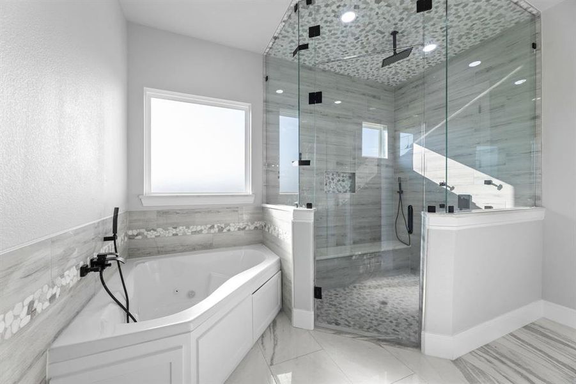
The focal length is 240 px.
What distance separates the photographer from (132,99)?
7.50 feet

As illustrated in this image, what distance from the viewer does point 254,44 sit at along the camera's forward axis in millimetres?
2637

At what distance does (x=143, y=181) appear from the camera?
233 cm

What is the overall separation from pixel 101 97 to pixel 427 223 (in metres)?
2.39

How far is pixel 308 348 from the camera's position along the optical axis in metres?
1.72

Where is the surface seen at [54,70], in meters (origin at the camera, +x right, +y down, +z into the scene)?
(-1.03, -0.54, 1.05)

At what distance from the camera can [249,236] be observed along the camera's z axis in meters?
2.72

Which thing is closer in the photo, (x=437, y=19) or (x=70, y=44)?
(x=70, y=44)

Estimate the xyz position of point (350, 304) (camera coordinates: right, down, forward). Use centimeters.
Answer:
(58, 105, 221)

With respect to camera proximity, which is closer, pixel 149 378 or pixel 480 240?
pixel 149 378

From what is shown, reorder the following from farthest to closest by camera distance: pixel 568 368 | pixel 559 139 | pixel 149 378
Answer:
pixel 559 139, pixel 568 368, pixel 149 378

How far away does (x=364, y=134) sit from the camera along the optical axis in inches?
95.4

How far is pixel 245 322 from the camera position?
166 centimetres

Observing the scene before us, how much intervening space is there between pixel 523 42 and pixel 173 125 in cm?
341

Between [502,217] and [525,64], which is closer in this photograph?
[502,217]

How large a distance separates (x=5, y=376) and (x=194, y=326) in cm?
62

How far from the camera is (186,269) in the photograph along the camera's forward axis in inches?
88.0

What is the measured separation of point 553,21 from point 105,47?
12.0 ft

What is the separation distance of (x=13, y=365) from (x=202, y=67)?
261 centimetres

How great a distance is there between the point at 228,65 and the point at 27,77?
2081 mm

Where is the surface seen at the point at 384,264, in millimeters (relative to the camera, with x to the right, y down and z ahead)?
(974, 725, 2391)

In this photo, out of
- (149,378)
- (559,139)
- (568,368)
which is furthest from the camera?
(559,139)

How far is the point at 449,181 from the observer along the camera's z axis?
1.71 metres
